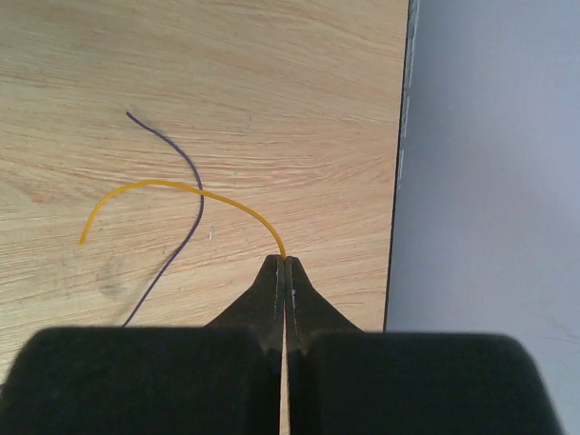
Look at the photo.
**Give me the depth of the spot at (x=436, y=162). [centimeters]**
~45.4 centimeters.

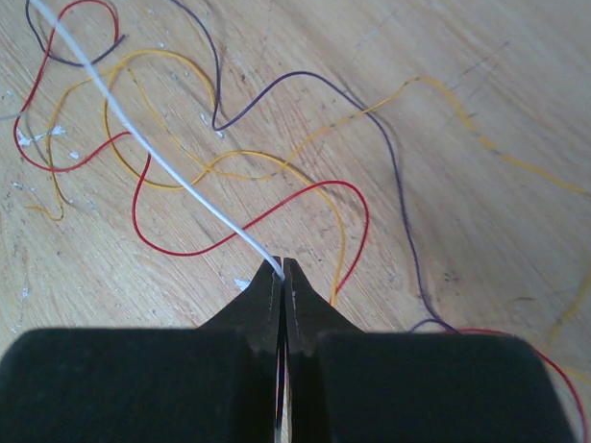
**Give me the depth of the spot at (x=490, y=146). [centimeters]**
~23.4 centimeters.

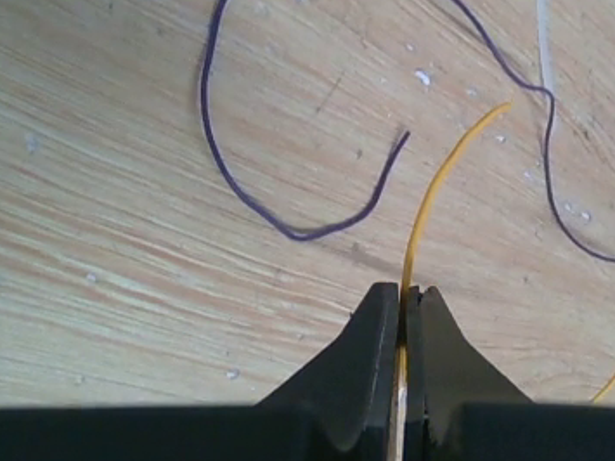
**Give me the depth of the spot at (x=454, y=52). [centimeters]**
~26.8 centimeters.

